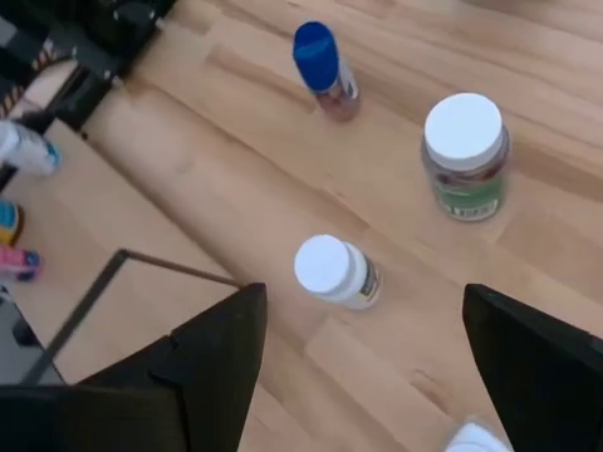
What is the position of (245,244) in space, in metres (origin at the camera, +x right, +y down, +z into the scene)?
(-0.060, 0.020, 0.449)

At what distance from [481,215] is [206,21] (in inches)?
18.74

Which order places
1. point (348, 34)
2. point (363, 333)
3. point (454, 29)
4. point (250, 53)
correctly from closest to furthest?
1. point (363, 333)
2. point (454, 29)
3. point (348, 34)
4. point (250, 53)

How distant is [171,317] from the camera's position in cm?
40.4

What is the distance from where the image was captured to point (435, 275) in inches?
13.95

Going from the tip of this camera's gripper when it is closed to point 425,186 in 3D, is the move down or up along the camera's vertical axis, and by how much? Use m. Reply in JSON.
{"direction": "up", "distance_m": 0.057}

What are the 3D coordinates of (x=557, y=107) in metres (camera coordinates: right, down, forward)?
(0.231, -0.107, 0.353)

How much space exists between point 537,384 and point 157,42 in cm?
68.1

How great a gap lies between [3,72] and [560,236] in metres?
1.474

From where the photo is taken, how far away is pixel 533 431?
0.074m

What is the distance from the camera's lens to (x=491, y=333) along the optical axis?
8.9 centimetres

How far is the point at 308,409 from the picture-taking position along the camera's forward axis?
36.5 cm

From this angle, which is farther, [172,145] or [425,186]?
[172,145]

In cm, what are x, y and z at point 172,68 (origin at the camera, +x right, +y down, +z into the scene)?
(-18.0, -22.2, 59.1)

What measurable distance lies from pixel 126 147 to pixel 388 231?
0.394m

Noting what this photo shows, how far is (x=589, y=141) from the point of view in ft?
1.091

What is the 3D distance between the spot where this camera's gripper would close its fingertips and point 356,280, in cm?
20.3

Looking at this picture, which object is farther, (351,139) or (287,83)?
(287,83)

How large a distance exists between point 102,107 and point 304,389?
1.686 ft

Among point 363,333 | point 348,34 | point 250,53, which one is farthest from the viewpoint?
point 250,53

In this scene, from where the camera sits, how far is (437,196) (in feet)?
1.084

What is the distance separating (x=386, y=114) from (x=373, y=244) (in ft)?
0.459

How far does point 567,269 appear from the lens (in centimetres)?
31.2

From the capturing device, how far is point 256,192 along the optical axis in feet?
1.521

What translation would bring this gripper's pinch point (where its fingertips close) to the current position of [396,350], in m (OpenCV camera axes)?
(0.064, 0.089, 0.241)

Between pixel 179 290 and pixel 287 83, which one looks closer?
pixel 179 290

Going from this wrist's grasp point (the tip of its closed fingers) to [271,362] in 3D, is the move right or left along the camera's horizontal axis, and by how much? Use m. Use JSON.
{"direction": "left", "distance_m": 0.046}
